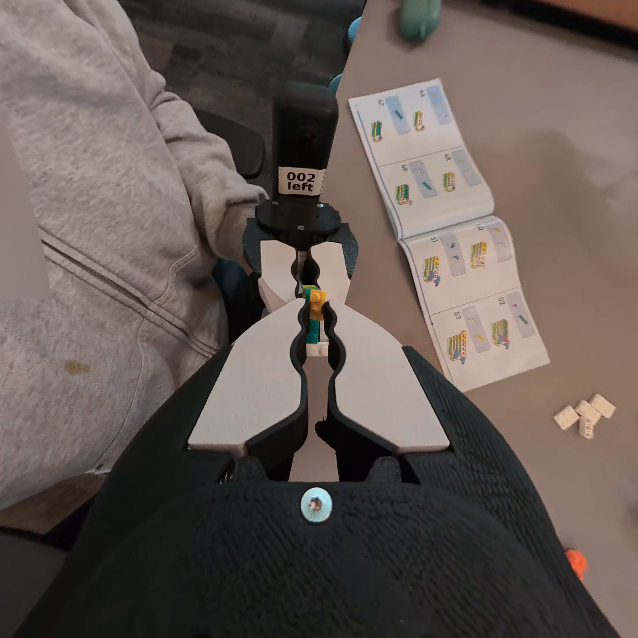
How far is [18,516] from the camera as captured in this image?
897 mm

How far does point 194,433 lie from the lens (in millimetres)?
67

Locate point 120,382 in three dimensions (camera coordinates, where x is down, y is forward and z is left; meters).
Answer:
(0.050, 0.210, 0.156)

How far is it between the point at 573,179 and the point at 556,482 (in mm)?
371

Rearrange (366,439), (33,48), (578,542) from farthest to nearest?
1. (578,542)
2. (33,48)
3. (366,439)

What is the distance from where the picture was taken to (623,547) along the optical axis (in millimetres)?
295

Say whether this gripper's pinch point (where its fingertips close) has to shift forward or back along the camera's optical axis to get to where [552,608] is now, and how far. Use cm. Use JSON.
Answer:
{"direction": "back", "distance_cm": 10.6}

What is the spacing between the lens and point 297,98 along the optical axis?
0.170m

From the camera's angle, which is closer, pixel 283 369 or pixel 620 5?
pixel 283 369

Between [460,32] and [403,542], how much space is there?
562 millimetres

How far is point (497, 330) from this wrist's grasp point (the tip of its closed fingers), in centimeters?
27.7

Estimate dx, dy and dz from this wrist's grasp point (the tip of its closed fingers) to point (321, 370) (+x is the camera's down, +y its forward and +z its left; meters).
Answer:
(0.067, 0.163, -0.003)

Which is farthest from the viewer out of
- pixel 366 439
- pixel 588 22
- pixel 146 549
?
pixel 588 22

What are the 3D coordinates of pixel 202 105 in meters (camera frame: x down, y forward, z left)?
(-0.886, 1.111, 0.482)

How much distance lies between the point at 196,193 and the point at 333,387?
0.270m

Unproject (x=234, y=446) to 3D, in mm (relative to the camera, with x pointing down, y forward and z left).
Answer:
(30, 64, 20)

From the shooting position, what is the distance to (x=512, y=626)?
3.7 cm

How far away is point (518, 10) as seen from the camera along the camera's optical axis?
37.1 cm

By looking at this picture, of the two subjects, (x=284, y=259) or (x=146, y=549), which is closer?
(x=146, y=549)

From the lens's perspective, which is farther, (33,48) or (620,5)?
(620,5)

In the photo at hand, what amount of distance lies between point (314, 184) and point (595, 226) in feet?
1.213

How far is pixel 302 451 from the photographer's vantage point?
0.296 meters

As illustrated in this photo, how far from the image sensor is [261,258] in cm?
19.5

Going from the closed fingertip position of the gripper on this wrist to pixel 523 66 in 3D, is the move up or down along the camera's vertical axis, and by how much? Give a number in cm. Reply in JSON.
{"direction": "up", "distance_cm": 33.3}

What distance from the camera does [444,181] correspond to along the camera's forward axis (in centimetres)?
33.4

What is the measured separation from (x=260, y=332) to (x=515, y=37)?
554 mm

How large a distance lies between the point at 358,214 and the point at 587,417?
0.354 metres
